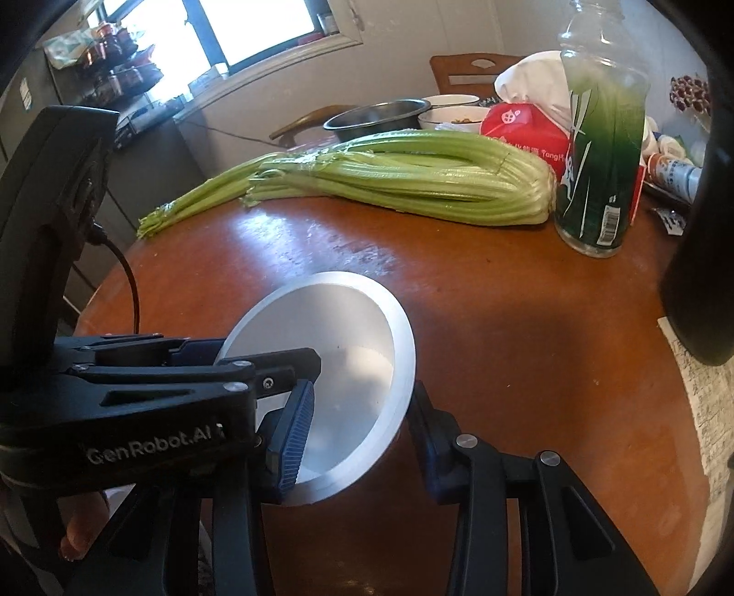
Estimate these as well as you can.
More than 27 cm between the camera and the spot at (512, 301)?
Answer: nope
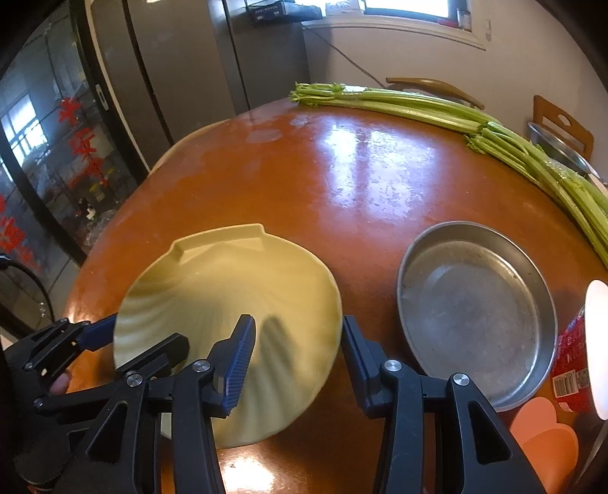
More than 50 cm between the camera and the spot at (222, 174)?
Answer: nope
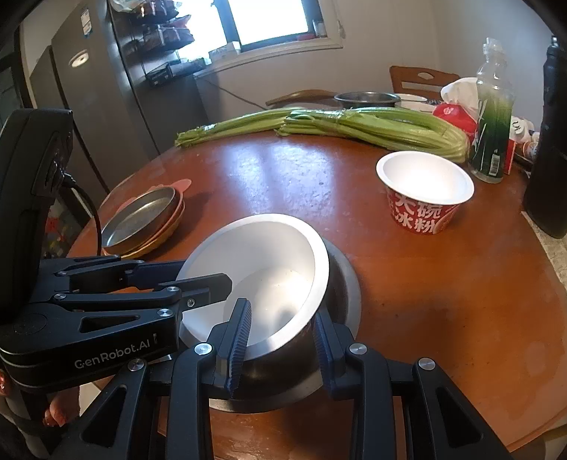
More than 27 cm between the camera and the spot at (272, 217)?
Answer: nope
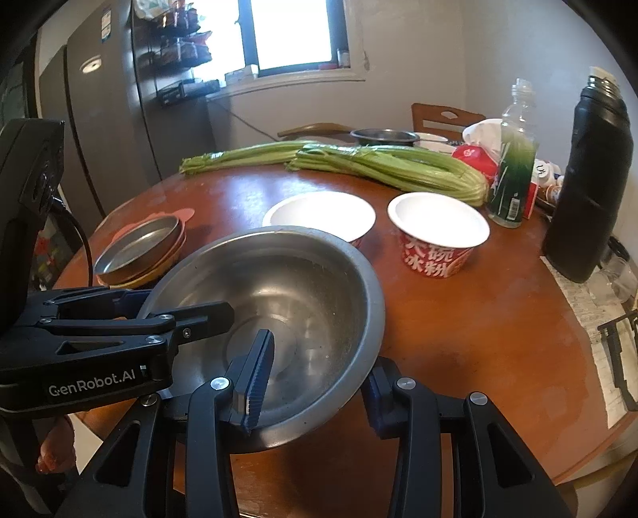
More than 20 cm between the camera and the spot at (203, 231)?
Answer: yep
